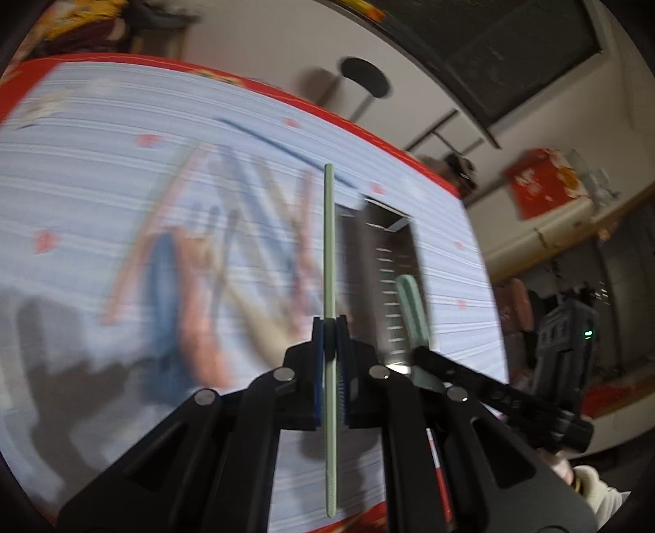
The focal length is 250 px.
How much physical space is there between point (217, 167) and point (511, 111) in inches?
77.06

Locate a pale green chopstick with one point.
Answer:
(330, 246)

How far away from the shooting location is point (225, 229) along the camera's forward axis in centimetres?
23.4

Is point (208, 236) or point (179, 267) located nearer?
point (179, 267)

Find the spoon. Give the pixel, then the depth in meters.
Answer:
(412, 304), 0.219 meters

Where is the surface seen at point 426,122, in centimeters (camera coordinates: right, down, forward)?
(58.1, -82.5, 123.3)

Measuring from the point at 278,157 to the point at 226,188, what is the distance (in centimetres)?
9.8

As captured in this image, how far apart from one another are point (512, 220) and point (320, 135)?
5.721 feet

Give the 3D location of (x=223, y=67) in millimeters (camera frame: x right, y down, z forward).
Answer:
(-468, -882, 807)

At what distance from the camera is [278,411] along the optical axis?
6.6cm

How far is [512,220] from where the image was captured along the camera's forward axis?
4.811 feet

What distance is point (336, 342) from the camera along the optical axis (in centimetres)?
11.1

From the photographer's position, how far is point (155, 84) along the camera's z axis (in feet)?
0.777

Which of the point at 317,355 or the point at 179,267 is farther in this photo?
the point at 179,267

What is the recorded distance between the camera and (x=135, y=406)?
127 mm

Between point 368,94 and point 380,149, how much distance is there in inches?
32.80

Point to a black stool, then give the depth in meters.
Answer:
[364,82], 0.839 meters

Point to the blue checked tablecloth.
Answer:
[82, 197]

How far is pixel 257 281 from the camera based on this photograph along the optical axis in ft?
0.770

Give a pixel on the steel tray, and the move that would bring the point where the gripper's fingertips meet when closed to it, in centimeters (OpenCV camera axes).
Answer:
[389,263], offset (8.9, -3.6, 22.6)

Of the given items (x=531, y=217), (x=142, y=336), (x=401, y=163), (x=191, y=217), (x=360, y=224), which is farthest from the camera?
(x=531, y=217)

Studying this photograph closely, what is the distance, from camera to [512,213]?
1469 millimetres
